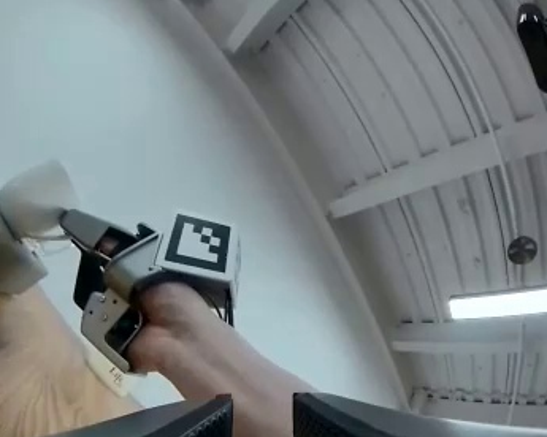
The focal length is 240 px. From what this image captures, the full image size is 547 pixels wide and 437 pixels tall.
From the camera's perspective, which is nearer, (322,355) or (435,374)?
(322,355)

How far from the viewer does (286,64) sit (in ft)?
6.893

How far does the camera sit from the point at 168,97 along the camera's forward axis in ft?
5.301

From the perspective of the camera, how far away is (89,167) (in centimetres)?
113.6

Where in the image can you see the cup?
(37, 193)

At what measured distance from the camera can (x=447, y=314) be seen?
212.4 centimetres

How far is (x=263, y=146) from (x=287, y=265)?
1.021m

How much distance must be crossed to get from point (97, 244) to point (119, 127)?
4.966 ft

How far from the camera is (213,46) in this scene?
195.2 centimetres

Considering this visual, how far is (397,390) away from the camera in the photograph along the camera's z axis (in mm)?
2283

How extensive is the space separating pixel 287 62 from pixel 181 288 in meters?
2.439

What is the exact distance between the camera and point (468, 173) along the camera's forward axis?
4.595 ft

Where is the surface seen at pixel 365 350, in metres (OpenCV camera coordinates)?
(0.965, 1.304, 2.123)

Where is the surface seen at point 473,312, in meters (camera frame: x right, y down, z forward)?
(1.482, 0.614, 1.401)

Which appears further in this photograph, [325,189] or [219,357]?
[325,189]

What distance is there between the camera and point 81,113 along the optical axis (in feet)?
3.868

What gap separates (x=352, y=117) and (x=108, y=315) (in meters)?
2.228

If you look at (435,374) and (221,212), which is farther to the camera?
(435,374)
